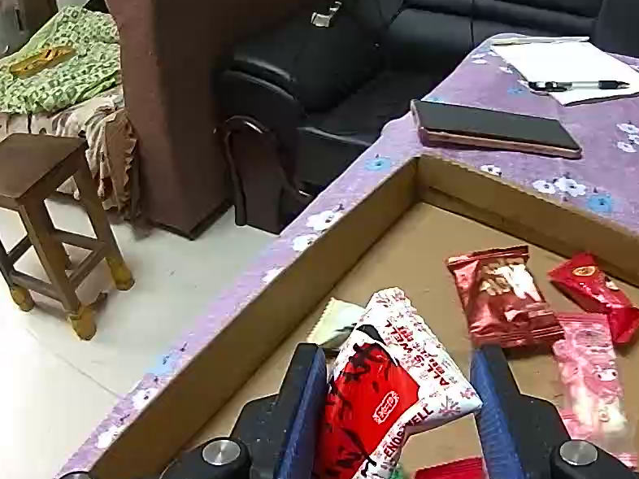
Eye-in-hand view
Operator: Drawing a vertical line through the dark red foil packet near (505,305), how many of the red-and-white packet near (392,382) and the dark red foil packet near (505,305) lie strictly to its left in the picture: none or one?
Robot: one
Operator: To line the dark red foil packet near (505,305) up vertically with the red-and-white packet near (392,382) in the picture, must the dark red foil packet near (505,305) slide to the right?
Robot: no
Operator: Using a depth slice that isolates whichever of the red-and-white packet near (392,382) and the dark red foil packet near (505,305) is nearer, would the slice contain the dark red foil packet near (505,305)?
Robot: no
